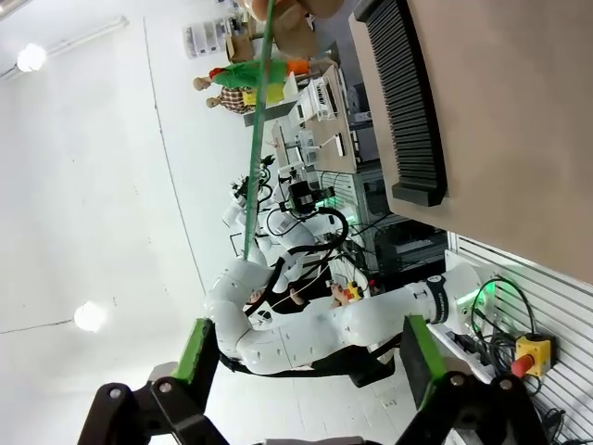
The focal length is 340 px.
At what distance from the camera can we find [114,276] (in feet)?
16.231

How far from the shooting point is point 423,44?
544mm

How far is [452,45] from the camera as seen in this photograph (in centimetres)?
46.3

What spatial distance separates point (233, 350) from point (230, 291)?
160 millimetres

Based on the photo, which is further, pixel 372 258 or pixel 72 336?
pixel 72 336

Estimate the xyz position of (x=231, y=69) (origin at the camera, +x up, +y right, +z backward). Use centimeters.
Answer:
(184.0, -77.8, -346.8)

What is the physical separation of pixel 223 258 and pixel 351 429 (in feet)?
11.019

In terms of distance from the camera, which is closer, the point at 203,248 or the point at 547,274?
the point at 547,274

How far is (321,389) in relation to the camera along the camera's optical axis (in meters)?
3.533

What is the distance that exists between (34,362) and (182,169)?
4191mm

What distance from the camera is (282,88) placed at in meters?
4.212

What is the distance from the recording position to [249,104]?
4.561 metres

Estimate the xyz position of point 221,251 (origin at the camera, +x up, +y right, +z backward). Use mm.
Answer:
(-333, -1240, -5259)

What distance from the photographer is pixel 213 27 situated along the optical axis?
4275 mm

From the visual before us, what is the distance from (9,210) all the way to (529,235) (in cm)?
648.2

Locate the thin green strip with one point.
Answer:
[260,121]

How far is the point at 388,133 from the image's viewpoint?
0.831 m

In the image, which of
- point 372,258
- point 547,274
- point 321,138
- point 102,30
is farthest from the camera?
point 102,30
